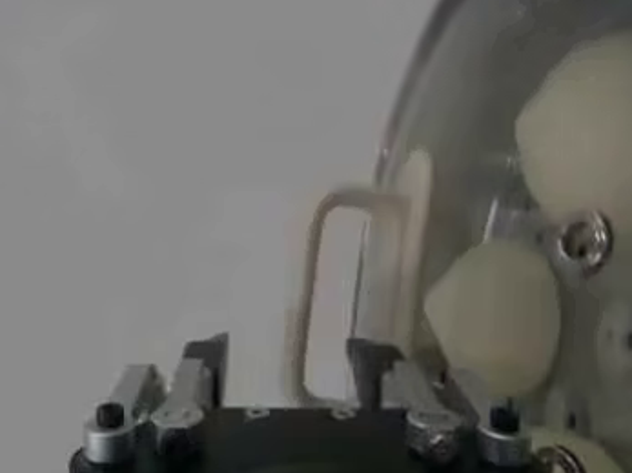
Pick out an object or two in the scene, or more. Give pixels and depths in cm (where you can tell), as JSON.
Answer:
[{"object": "buns", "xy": [620, 110]}, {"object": "cream loop handle", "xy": [332, 282], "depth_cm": 52.9}, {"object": "glass lid", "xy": [438, 91]}]

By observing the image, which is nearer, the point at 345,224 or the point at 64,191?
the point at 64,191

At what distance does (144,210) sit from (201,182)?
5.3cm

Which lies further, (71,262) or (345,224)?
(345,224)

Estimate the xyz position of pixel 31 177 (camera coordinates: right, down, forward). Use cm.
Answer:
(-23.4, -4.9, 47.0)

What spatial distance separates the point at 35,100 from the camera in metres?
0.47

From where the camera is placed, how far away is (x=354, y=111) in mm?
539

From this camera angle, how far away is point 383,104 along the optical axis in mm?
545

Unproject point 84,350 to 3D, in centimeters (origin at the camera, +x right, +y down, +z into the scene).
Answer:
(-18.9, 9.3, 47.7)

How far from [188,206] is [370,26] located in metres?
0.23

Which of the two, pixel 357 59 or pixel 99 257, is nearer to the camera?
pixel 99 257

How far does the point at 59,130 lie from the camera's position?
0.48 metres

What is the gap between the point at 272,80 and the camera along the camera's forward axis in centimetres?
52.0

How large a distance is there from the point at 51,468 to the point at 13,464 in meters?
0.03

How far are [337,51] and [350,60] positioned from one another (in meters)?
0.01

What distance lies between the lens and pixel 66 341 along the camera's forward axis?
0.47 metres

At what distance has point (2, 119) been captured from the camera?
0.47 m

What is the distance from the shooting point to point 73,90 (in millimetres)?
479
